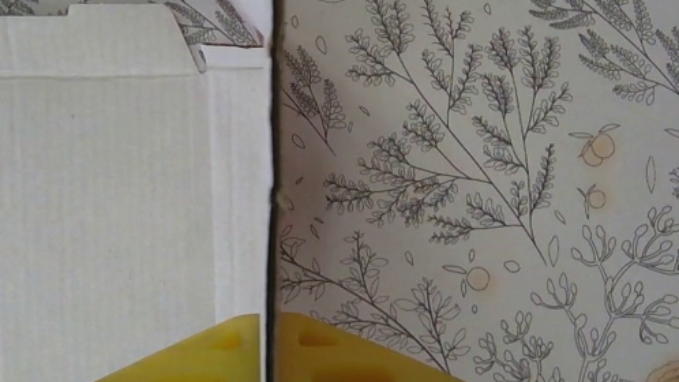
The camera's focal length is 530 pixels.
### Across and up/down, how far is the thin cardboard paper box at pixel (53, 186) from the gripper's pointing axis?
Left by 3.1 inches; down by 1.1 inches

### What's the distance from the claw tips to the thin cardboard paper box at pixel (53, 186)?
Roughly 5.2 inches

